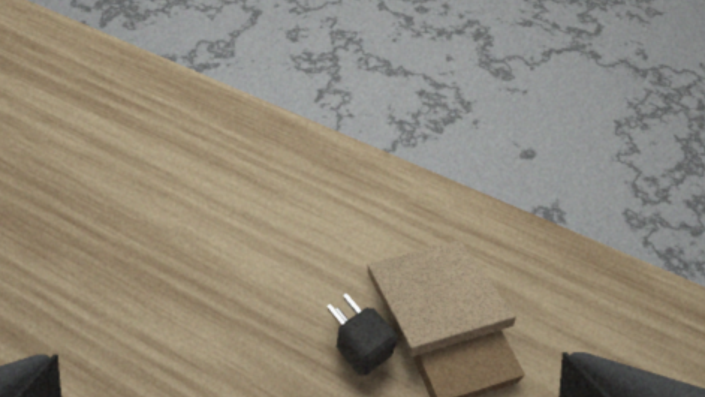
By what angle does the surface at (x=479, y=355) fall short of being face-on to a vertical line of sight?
approximately 0°
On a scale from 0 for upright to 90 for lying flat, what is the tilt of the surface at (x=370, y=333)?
approximately 90°
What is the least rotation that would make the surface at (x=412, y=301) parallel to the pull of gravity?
approximately 76°
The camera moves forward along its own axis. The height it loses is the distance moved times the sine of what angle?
approximately 53°
